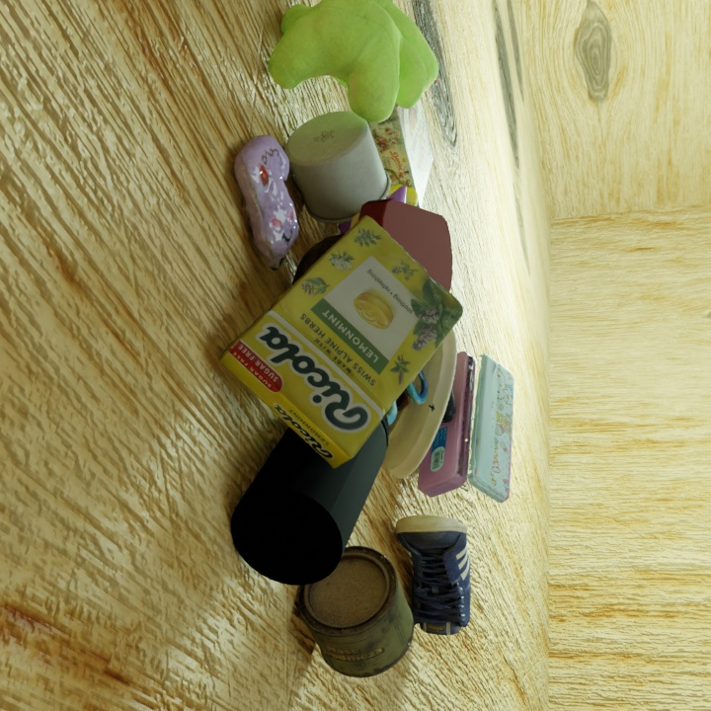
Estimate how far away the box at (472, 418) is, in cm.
123.0
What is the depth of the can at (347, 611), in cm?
80.7
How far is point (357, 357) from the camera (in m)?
0.680
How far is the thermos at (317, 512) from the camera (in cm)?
74.9
